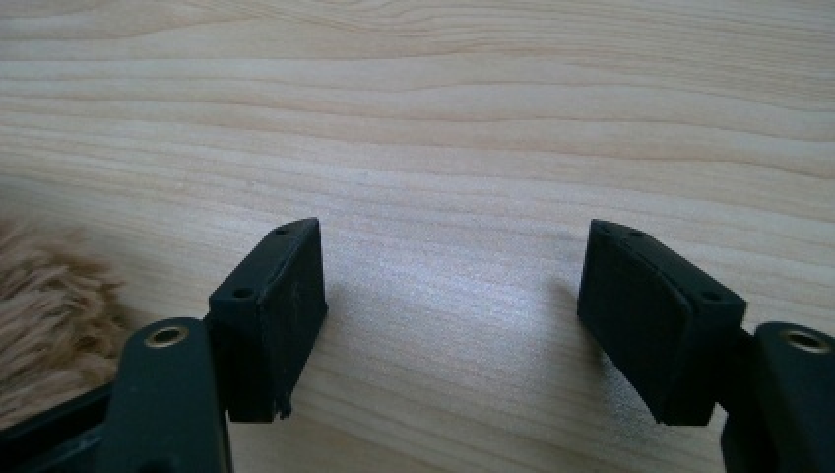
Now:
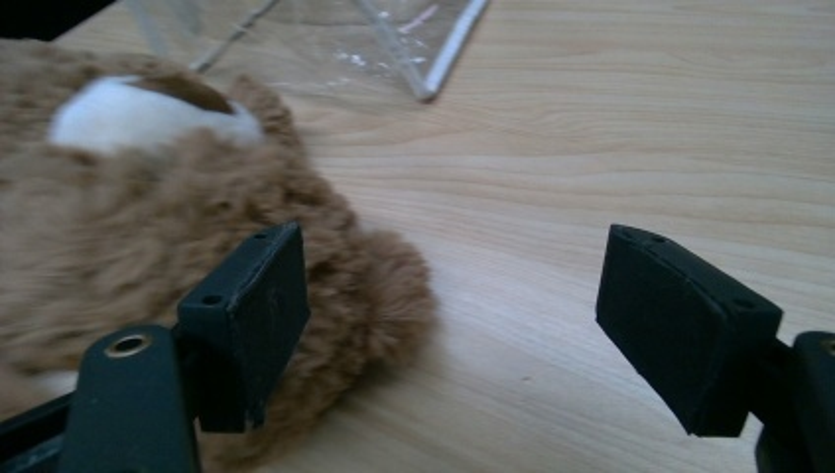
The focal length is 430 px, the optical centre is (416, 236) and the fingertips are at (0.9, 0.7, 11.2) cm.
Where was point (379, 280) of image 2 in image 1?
out of view
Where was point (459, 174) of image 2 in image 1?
[227, 91]
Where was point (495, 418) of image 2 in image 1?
out of view
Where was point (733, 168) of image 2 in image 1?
[626, 79]
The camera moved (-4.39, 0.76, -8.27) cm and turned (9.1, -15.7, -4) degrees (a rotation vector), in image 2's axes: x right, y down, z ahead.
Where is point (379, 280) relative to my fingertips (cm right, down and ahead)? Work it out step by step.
In image 1: out of view, so can't triangulate
Estimated depth: about 17.7 cm
Right of the camera = (x - centre x) * depth / focal length = (379 - 416) * 17.7 / 430 = -1.5 cm
Down from the camera = (y - centre y) * depth / focal length = (280 - 236) * 17.7 / 430 = 1.8 cm
From the fingertips = (right, down, depth) - fingertips = (-1.5, 1.8, 17.7) - (0.9, 0.7, 11.2) = (-2.4, 1.1, 6.5) cm
Between the fingers? no
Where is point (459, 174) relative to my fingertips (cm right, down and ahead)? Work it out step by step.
In image 1: (227, 91)
Lens distortion: small
Without the rotation = (227, 91) rotated by (-9.1, 15.7, 4) degrees = (367, 164)
Disparity in x = 367 - 459 = -92 px
Pixels from centre = 367 - 416 = -49 px
Depth = (focal length * move right - pixels from centre * move ahead) / disparity = (430 * (-4.39) - (-49) * (-8.27)) / (-92) = (-1887.7 - 405.23) / (-92) = -2292.93 / (-92) = 24.9 cm
Right of the camera = (x - centre x) * depth / focal length = (459 - 416) * 24.9 / 430 = 2.5 cm
Down from the camera = (y - centre y) * depth / focal length = (174 - 236) * 24.9 / 430 = -3.6 cm
From the fingertips = (right, down, depth) - fingertips = (2.5, -3.6, 24.9) - (0.9, 0.7, 11.2) = (1.6, -4.3, 13.7) cm
Between the fingers? no
